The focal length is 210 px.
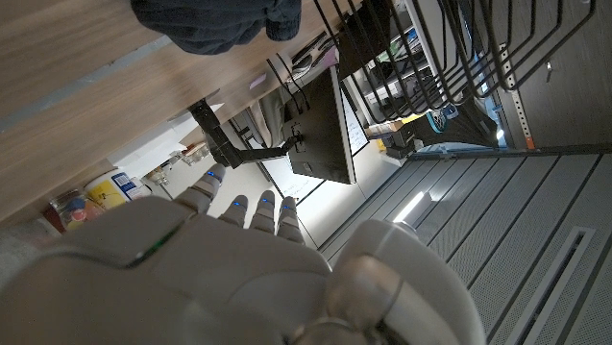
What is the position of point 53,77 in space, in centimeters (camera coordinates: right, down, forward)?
(-21.9, -7.6, 18.1)

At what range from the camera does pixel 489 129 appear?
222.8 cm

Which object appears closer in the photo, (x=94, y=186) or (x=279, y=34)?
(x=279, y=34)

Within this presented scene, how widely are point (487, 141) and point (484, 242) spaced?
3.738 ft

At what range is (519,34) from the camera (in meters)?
1.674

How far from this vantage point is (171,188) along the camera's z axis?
75.07 inches

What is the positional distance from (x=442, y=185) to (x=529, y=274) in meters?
1.124

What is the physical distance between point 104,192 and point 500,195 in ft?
8.551

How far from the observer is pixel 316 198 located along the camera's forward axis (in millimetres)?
2548

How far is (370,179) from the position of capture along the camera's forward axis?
2917mm

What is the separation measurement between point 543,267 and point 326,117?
1.671 m

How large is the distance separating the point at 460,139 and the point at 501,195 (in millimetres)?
700

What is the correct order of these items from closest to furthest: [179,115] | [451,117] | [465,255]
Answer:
[179,115] < [465,255] < [451,117]

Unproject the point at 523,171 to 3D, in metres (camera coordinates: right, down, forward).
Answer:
(1.933, -0.006, 1.947)

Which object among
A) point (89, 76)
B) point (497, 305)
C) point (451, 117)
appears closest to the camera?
point (89, 76)

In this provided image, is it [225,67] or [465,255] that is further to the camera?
[465,255]

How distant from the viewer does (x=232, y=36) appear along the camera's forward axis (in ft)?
0.673

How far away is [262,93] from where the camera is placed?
1114 millimetres

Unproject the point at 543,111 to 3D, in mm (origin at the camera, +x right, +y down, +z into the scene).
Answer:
(2020, -475, 1876)

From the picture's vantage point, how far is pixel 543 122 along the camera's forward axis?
1916 millimetres

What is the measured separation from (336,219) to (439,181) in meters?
1.236

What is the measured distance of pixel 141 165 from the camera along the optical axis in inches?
30.63

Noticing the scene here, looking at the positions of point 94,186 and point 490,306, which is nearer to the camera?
point 94,186
